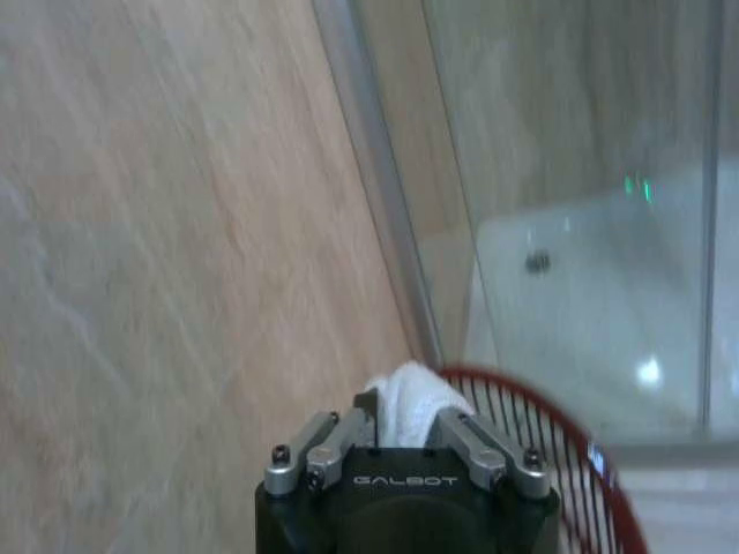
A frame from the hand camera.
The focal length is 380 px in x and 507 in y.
Distance of the spot at (x=198, y=409) relative to the spot at (x=547, y=83) (cm)? Answer in JSON.
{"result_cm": 44}
Judge whether the spot at (x=112, y=417) lies more than 8 cm away from the camera. Answer in JSON.
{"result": true}
What is the depth value of the spot at (x=76, y=72) (cm)? Answer in JSON.
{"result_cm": 20}
What's the range from the camera to the spot at (x=198, y=409) (cm)? Answer in JSON.
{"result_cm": 25}
What distance is there between the spot at (x=112, y=417) and the spot at (x=350, y=154) (cm)? Answer in JSON.
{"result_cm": 36}
I want to know how far the spot at (x=547, y=83) is from the camera. (in cm) Answer in JSON.
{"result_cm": 44}
